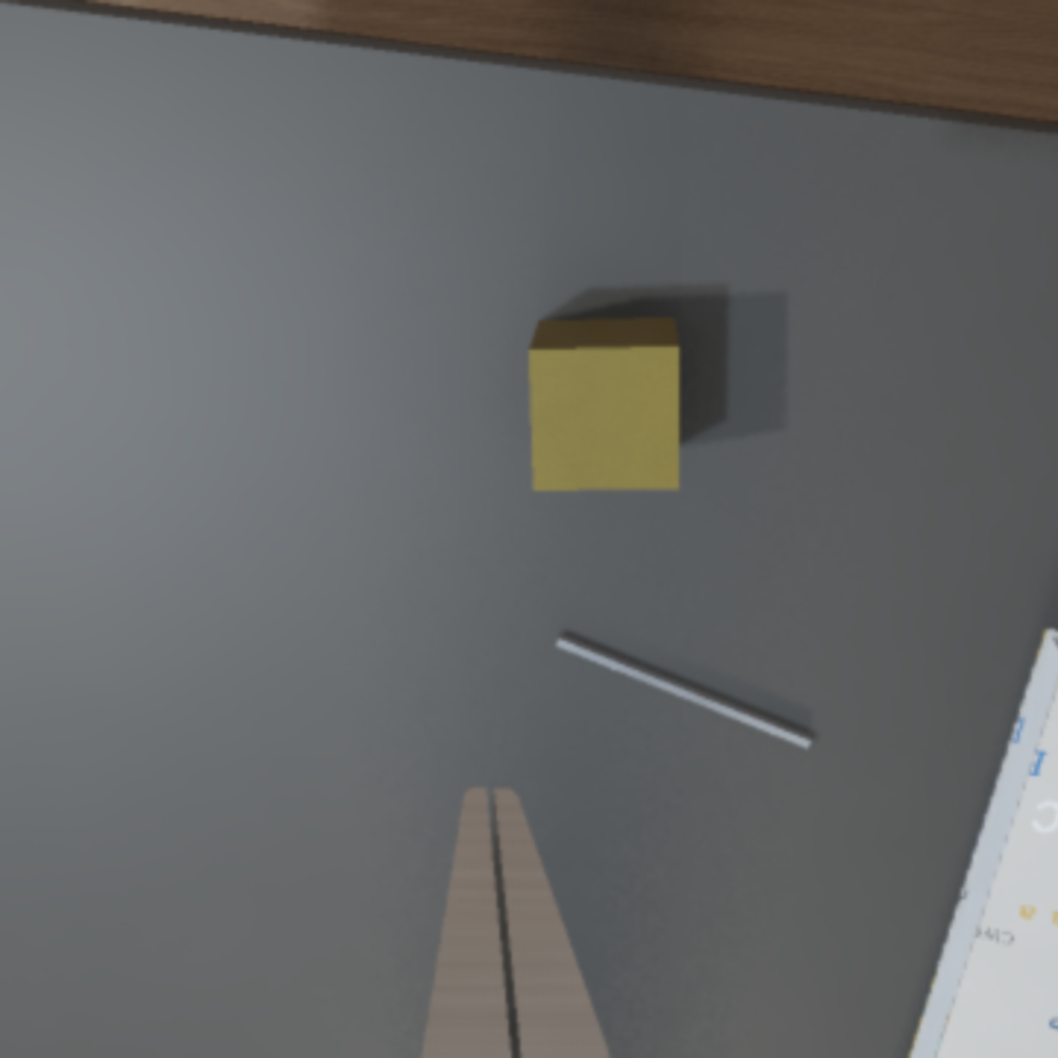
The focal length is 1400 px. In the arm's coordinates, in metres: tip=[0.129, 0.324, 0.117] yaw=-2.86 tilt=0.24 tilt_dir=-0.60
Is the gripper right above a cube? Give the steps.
Cube: pixel (603, 404)
Spot straight below the gripper: (565, 393)
Error right in the image ≈ 0.008 m
Error up in the image ≈ -0.001 m
Image right, in the arm's axes = (cos(yaw), sin(yaw)) = (cos(-2.86), sin(-2.86)) = (-0.961, -0.278)
Image up, in the arm's axes = (-sin(yaw), cos(yaw)) = (0.278, -0.961)
Move = error right · image right + error up · image up = 0.008 · (-0.961, -0.278) + (-0.001) · (0.278, -0.961) = (-0.008, -0.001) m
New position = tip + move = (0.129, 0.324) + (-0.008, -0.001) = (0.121, 0.323) m
Length of the move = √((-0.008)² + (-0.001)²) = 0.008 m
Lined up (within 0.02 m)? 0.008 < 0.02, so yes
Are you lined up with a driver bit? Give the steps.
Driver bit: pixel (683, 689)
Spot straight below the gripper: (565, 393)
Error right in the image ≈ 0.032 m
Error up in the image ≈ -0.082 m
Image right, in the arm's axes = (cos(yaw), sin(yaw)) = (cos(-2.86), sin(-2.86)) = (-0.961, -0.278)
Image up, in the arm's axes = (-sin(yaw), cos(yaw)) = (0.278, -0.961)
Move = error right · image right + error up · image up = 0.032 · (-0.961, -0.278) + (-0.082) · (0.278, -0.961) = (-0.054, 0.070) m
New position = tip + move = (0.129, 0.324) + (-0.054, 0.070) = (0.075, 0.394) m
Length of the move = √((-0.054)² + 0.070²) = 0.088 m
Lined up (within 0.02 m)? 0.088 ≥ 0.02, so no
